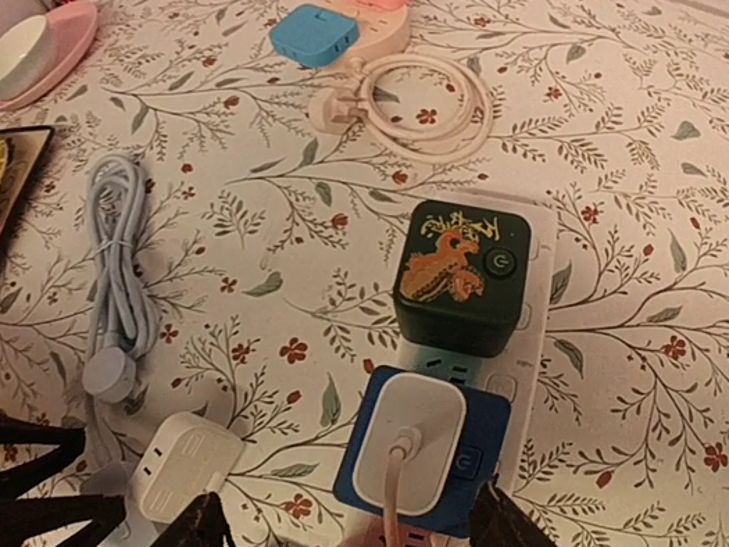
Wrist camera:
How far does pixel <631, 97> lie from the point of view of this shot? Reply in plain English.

Maybe 33.2 cm.

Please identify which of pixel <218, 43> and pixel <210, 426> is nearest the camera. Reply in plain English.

Pixel <210, 426> is nearer.

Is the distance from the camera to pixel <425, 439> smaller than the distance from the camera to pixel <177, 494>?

Yes

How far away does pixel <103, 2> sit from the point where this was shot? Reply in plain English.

The depth is 52.9 cm.

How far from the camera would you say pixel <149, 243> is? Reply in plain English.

Somewhere near 34.0 cm.

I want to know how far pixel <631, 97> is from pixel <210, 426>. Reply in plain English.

It comes to 39.2 cm.

